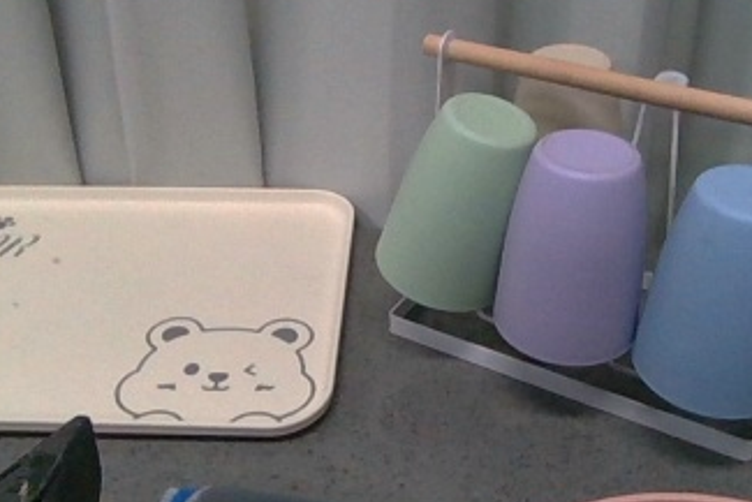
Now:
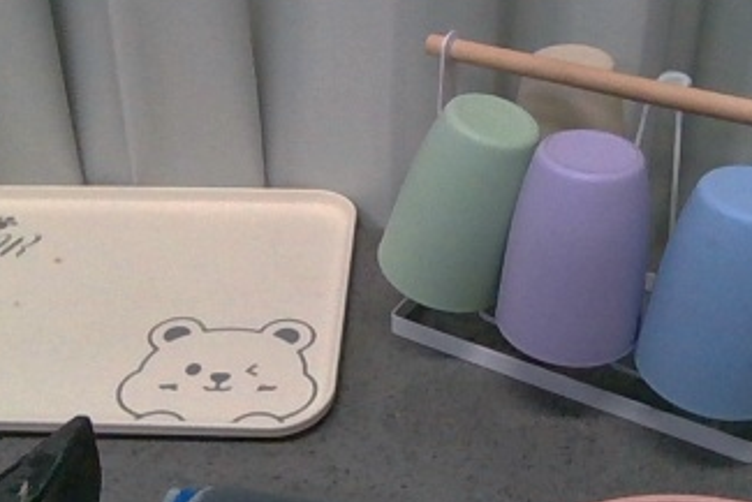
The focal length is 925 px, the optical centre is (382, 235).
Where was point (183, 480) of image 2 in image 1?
[182, 479]
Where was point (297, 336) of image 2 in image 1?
[295, 336]
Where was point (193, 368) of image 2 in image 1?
[191, 368]
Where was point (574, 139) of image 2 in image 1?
[572, 139]
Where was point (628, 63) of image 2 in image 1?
[625, 63]
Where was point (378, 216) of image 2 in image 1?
[376, 216]
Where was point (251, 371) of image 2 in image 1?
[249, 370]
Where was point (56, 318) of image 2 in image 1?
[55, 318]
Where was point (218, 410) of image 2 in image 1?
[216, 410]
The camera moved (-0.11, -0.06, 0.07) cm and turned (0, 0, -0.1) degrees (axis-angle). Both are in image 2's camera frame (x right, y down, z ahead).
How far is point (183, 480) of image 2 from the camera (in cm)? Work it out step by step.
Match in image 1: (182, 479)
Lens distortion: small
Without the rotation = (182, 479) rotated by (0, 0, 0.1) degrees = (182, 479)
Shift in x = 182 - 183 = -1 px, too small to triangulate
Estimated depth ~ 47.9 cm
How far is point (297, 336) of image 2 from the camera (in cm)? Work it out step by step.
Match in image 1: (295, 336)
Lens distortion: small
Without the rotation = (295, 336) rotated by (0, 0, 0.1) degrees = (295, 336)
Shift in x = 295 - 297 = -2 px, too small to triangulate
Estimated depth ~ 57.9 cm
